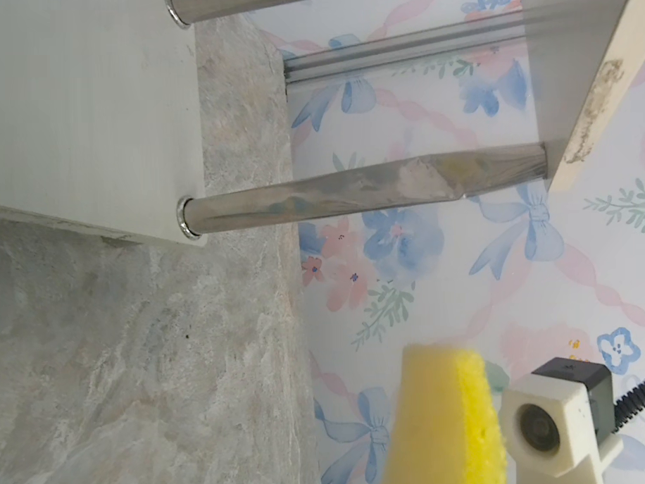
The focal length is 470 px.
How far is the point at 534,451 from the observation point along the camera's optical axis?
0.587 ft

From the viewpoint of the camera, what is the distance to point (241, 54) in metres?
0.661

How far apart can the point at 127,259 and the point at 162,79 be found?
0.443 ft

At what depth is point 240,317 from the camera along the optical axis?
56.6 cm

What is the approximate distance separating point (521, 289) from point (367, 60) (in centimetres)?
43.3

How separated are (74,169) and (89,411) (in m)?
0.163

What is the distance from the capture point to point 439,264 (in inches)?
29.00

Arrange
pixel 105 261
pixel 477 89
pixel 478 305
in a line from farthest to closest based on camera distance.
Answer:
pixel 477 89 > pixel 478 305 > pixel 105 261

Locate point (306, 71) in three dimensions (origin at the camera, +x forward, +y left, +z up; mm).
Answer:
(833, 16, 264)

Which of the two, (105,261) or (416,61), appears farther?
(416,61)

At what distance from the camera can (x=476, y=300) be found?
706 mm

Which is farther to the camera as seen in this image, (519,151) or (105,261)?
(105,261)

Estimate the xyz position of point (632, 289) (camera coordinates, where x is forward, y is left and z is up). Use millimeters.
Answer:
(615, -460, -65)

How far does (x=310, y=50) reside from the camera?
32.19 inches

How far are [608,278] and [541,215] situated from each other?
137mm

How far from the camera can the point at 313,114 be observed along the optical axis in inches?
33.61

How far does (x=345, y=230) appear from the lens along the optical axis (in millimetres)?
806

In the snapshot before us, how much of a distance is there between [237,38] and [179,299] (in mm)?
340

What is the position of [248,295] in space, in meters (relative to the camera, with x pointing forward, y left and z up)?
(0.589, 0.078, -0.060)

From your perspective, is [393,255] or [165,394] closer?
[165,394]

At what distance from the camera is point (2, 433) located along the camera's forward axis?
0.321 meters

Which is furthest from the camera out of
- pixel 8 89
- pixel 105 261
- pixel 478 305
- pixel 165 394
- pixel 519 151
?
pixel 478 305

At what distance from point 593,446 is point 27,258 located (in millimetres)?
347
